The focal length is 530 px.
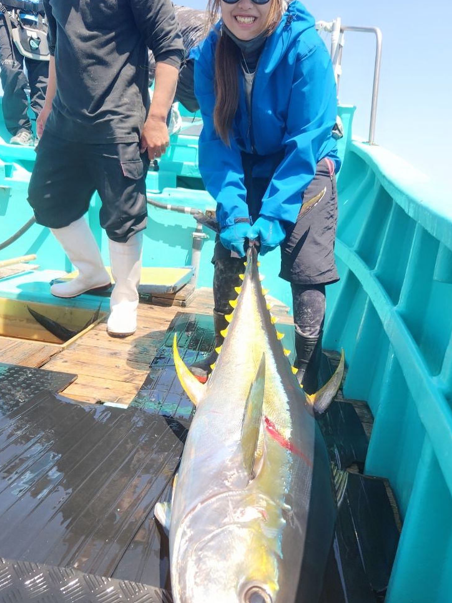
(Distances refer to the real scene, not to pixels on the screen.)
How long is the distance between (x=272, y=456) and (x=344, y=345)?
1821 millimetres

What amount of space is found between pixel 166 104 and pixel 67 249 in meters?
1.12

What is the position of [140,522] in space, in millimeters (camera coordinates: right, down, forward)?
(-269, 693, 1632)

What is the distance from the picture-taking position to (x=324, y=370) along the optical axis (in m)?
2.98

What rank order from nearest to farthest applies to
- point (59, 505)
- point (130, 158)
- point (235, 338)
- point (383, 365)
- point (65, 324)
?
point (59, 505), point (235, 338), point (383, 365), point (130, 158), point (65, 324)

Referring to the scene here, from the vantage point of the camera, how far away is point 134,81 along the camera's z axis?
117 inches

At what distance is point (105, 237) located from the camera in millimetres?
4660

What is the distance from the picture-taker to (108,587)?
138 cm

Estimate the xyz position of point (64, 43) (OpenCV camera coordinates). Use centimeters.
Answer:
(-83, -133, 282)

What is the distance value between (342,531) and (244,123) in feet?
5.69

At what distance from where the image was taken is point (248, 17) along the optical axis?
2.16 metres

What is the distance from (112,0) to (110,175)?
84cm

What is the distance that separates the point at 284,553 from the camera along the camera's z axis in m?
1.19

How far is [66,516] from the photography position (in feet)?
5.31

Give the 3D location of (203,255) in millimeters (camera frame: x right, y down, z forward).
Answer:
(-192, -393, 4635)

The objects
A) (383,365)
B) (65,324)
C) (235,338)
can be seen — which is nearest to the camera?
(235,338)

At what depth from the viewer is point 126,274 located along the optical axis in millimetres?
3215

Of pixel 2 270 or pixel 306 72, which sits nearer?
pixel 306 72

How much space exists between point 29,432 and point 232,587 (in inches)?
48.8

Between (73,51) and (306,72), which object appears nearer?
(306,72)

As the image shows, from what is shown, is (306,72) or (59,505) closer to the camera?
(59,505)

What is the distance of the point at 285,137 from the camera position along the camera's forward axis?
7.78ft

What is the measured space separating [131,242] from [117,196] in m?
0.30
